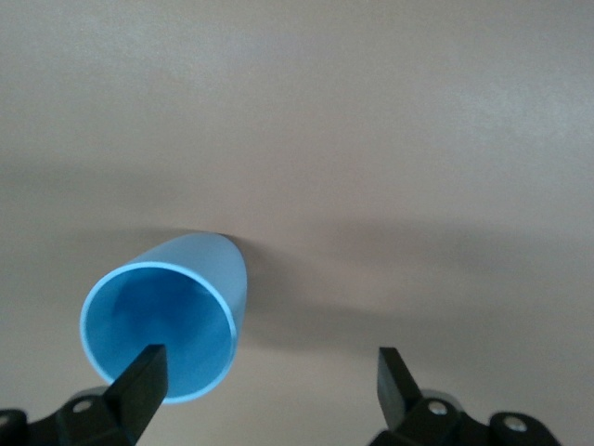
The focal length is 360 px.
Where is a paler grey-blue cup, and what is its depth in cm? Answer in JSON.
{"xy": [178, 296], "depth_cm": 26.3}
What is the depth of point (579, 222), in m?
0.268
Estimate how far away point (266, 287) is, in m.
0.281
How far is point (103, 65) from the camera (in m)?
0.245
